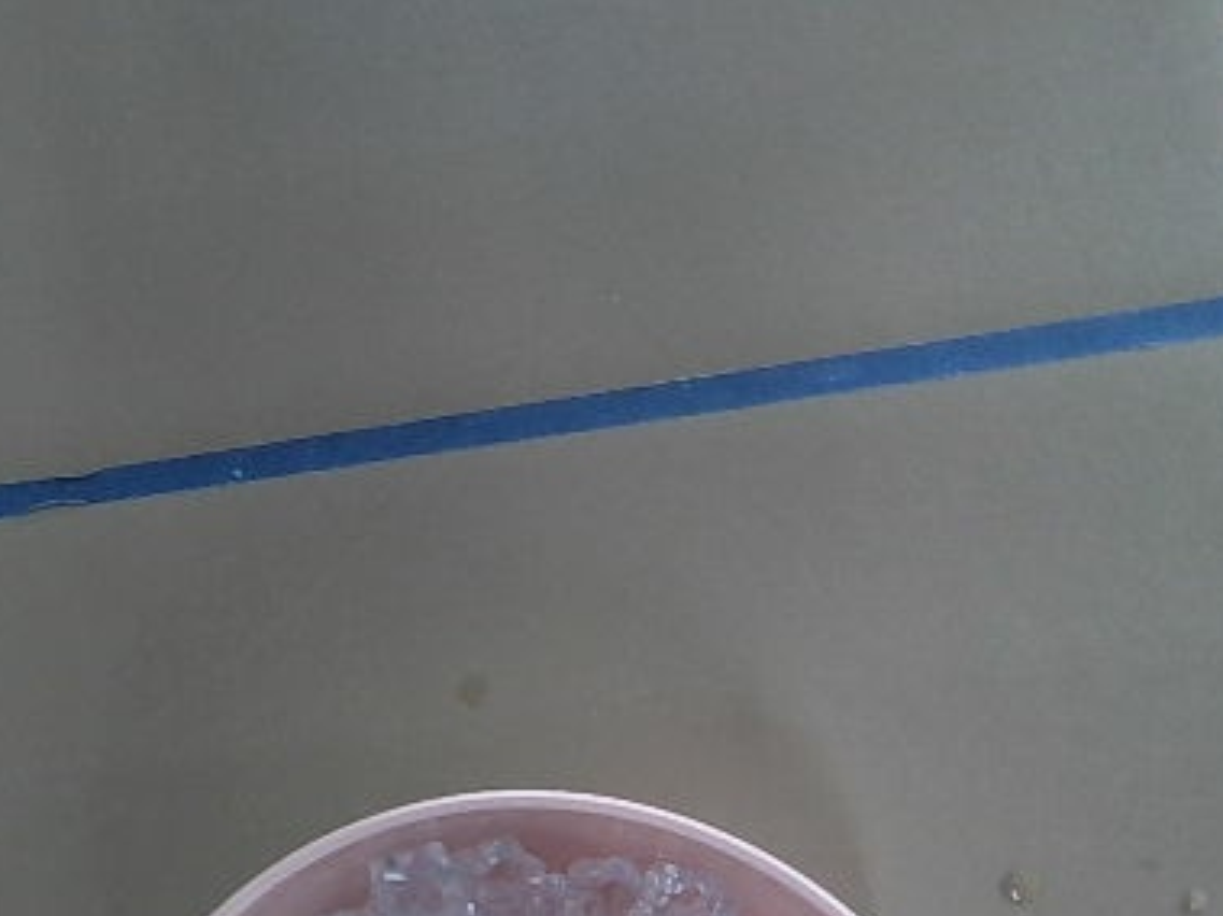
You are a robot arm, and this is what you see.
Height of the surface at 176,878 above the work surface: 0.0 centimeters.
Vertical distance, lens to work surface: 41.8 centimeters.
